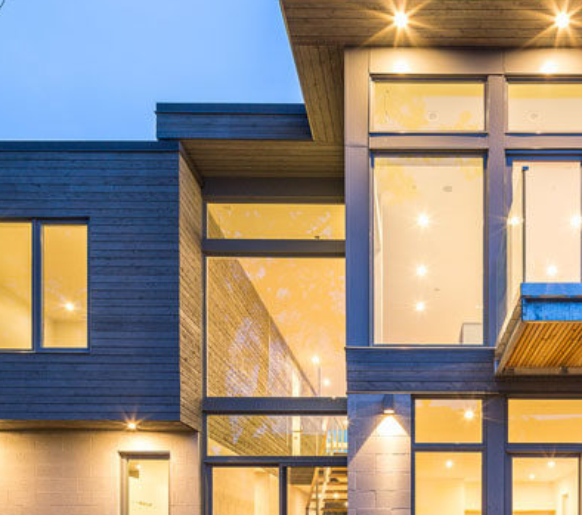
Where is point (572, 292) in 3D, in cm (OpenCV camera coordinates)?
(220, 27, 551)

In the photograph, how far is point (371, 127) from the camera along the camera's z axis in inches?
302

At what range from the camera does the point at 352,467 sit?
7.19 m

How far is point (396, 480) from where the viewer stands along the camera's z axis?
280 inches

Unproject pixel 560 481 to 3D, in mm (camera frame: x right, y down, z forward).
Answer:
(2716, 2263, 6951)

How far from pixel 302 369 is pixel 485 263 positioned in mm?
3109

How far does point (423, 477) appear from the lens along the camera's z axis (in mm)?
7162

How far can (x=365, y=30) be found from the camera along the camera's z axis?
7494 millimetres

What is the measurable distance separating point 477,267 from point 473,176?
37.8 inches

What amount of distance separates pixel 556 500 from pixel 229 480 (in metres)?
4.13

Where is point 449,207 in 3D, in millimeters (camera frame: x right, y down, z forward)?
(1657, -519, 7543)

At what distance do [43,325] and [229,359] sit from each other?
2253 millimetres

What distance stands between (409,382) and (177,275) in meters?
3.10

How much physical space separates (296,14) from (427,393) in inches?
154

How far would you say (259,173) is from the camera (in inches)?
383

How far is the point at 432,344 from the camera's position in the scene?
24.0 feet

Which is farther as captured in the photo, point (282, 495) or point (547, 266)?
point (282, 495)

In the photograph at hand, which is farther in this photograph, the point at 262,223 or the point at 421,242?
the point at 262,223

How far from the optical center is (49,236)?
9199mm

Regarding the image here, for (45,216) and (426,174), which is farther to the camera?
(45,216)

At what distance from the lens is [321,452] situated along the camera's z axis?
9.15 meters
